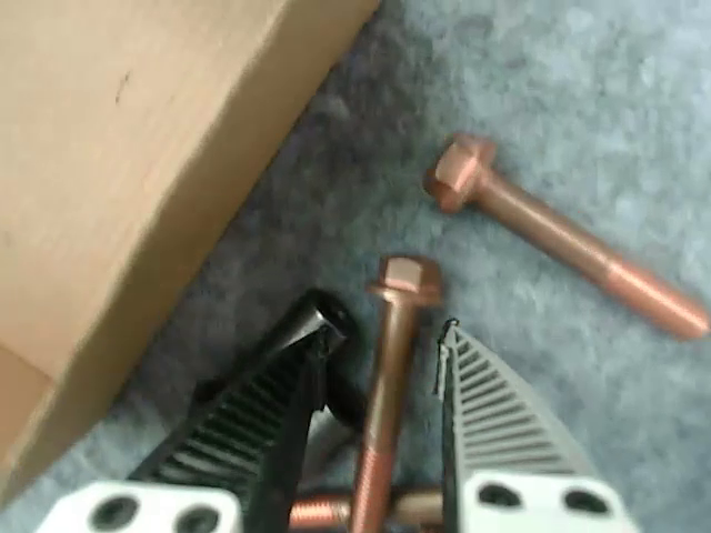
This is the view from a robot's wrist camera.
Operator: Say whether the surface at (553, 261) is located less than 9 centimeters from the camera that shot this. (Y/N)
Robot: N
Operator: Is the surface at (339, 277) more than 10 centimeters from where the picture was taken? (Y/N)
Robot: Y
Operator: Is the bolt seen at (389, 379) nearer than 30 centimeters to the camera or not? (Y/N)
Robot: Y
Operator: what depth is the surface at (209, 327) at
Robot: The range from the camera to the surface at (209, 327) is 14.3 centimeters.
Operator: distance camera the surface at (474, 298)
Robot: The distance from the camera to the surface at (474, 298) is 13.1 centimeters.
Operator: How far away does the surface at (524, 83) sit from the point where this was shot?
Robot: The surface at (524, 83) is at a depth of 11.8 centimeters.
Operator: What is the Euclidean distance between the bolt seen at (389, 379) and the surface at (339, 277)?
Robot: In the real scene, the bolt seen at (389, 379) and the surface at (339, 277) are separated by 3.0 centimeters, point to point.
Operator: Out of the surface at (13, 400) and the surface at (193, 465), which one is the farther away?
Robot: Of the two, the surface at (13, 400) and the surface at (193, 465), the farther is the surface at (13, 400).
